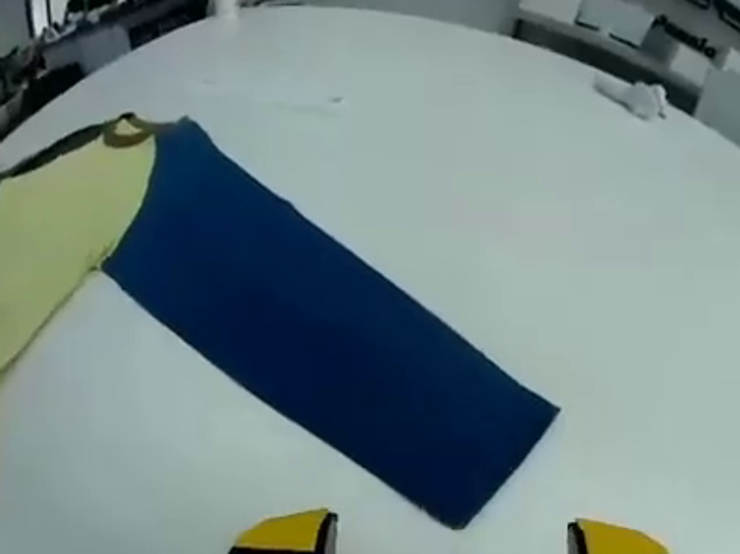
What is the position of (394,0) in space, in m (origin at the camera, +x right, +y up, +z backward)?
(0.056, 1.824, -2.140)

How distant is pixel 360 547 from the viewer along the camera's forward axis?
147 millimetres

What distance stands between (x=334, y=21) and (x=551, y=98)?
503 millimetres

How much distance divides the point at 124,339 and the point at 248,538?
0.617ft

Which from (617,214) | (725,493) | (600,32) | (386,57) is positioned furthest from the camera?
(600,32)

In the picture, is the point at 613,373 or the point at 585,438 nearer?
the point at 585,438

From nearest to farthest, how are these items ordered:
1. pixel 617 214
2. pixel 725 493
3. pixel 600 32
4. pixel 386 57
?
pixel 725 493 < pixel 617 214 < pixel 386 57 < pixel 600 32

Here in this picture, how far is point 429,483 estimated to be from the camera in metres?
0.166

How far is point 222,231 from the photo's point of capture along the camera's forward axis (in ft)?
0.902

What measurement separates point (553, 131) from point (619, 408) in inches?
13.90

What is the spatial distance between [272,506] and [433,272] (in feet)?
0.559

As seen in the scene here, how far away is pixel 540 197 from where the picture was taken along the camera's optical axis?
0.322 metres

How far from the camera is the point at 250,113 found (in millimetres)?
408

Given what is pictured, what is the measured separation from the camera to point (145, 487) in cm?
16.0

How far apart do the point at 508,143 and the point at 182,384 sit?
0.368m

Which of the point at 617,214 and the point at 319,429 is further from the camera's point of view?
the point at 617,214

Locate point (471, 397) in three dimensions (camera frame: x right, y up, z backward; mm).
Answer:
(52, -63, -195)

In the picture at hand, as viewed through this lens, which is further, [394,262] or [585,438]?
[394,262]

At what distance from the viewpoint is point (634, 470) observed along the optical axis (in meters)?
0.165

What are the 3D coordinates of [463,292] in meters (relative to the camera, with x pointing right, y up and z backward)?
(0.059, -0.010, -0.246)

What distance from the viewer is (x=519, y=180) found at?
1.106ft

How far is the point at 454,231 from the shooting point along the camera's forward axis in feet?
0.932

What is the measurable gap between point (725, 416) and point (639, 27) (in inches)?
85.56
